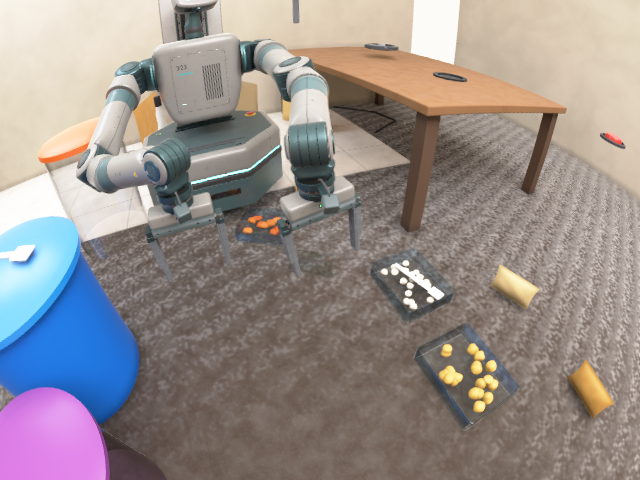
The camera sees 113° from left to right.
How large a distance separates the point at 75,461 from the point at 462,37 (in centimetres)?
334.4

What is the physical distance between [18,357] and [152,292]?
20.38 inches

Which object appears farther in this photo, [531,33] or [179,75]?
[531,33]

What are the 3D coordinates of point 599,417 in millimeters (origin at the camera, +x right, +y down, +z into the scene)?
(700, 444, 505)

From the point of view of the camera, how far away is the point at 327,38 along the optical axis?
1918mm

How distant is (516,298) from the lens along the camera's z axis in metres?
0.805

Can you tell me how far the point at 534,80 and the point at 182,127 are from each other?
2.379m

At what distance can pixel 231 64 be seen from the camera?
96.7cm

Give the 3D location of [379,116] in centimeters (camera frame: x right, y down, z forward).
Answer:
(40.4, -83.9, 206.5)

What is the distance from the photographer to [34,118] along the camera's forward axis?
138.4 centimetres

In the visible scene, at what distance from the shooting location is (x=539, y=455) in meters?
0.478

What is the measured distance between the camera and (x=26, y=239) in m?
0.475

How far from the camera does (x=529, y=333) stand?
2.409 feet

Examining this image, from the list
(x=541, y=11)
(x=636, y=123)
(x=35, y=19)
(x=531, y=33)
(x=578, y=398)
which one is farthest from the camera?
(x=531, y=33)

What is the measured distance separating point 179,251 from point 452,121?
77.38 inches

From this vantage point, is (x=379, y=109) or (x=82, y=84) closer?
(x=82, y=84)

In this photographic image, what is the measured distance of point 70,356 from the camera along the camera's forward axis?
449 mm

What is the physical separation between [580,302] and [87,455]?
1262 millimetres

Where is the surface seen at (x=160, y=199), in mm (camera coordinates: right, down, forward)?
(-288, -73, 533)

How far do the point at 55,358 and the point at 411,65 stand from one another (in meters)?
1.678

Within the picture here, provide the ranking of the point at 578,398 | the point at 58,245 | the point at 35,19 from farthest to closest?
1. the point at 35,19
2. the point at 578,398
3. the point at 58,245

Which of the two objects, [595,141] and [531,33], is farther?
[531,33]

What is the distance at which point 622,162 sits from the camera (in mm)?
1390
